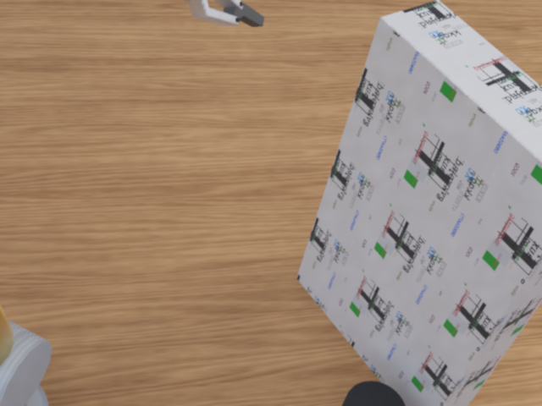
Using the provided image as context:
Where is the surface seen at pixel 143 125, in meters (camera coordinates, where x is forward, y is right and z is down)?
(0.891, -0.136, -0.083)

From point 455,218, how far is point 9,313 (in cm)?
38.4

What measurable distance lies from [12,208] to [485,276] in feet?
1.471

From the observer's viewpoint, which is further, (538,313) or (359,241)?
(538,313)

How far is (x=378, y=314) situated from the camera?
0.694 meters

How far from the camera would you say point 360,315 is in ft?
2.358

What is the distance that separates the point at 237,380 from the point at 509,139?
32.3 centimetres

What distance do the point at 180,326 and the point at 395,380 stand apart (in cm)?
19.0

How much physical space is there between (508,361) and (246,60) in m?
0.460

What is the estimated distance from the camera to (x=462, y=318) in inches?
23.87

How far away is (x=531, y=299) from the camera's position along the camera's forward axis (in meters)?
0.589

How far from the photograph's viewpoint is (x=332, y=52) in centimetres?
103.2

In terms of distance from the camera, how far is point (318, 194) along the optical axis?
86.6 centimetres

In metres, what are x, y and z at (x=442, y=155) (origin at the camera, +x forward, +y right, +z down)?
(0.565, 0.116, -0.032)

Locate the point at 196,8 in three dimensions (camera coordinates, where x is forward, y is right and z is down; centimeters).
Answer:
(71.2, -6.3, -16.5)

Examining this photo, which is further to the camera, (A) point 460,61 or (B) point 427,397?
(B) point 427,397

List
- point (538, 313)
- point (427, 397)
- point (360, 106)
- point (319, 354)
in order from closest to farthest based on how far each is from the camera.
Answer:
point (360, 106)
point (427, 397)
point (319, 354)
point (538, 313)

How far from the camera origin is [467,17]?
113.6 centimetres

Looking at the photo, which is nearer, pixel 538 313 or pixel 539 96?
pixel 539 96

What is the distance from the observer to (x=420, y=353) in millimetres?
665

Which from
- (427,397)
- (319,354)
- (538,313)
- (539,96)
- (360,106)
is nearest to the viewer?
(539,96)

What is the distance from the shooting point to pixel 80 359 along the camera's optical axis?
695 millimetres

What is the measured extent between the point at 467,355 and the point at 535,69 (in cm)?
57.9
